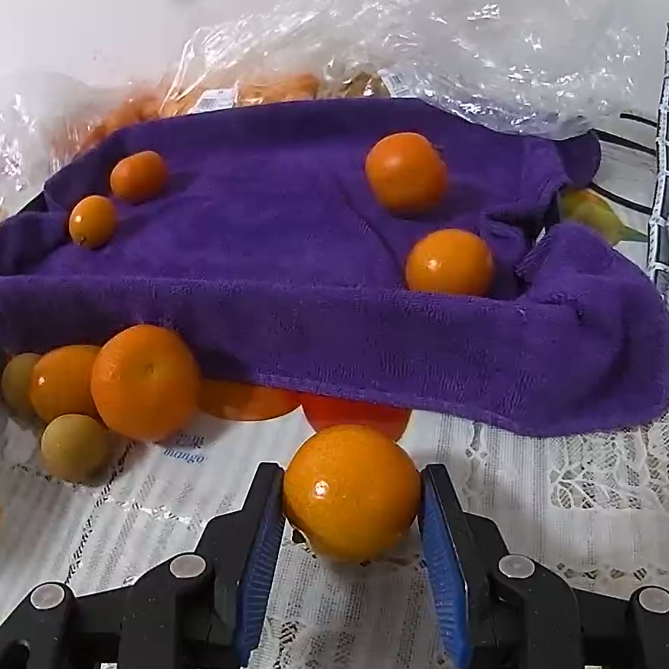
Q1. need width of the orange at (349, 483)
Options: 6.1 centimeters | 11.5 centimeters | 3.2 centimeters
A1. 3.2 centimeters

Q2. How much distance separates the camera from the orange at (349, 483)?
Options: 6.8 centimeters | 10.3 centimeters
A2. 10.3 centimeters

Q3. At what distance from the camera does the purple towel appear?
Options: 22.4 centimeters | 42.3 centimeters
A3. 22.4 centimeters

